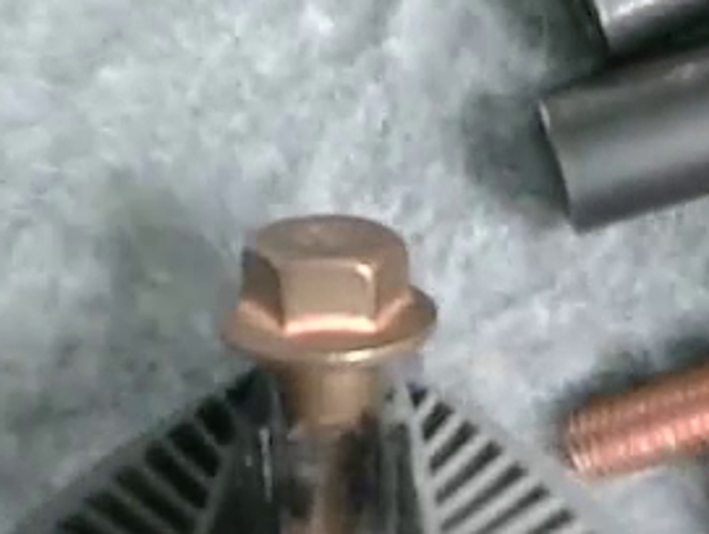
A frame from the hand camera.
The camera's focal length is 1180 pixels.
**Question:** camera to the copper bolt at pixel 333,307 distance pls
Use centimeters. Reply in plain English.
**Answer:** The copper bolt at pixel 333,307 is at a depth of 11.4 centimeters.

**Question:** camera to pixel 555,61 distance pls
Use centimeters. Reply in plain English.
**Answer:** Pixel 555,61 is at a depth of 14.7 centimeters.

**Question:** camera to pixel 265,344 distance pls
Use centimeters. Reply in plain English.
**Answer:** Pixel 265,344 is at a depth of 11.4 centimeters.

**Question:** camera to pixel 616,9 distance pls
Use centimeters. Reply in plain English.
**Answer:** Pixel 616,9 is at a depth of 13.3 centimeters.

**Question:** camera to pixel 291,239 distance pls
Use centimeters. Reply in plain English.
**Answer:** Pixel 291,239 is at a depth of 11.7 centimeters.

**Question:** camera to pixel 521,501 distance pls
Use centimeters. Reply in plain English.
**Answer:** Pixel 521,501 is at a depth of 10.6 centimeters.

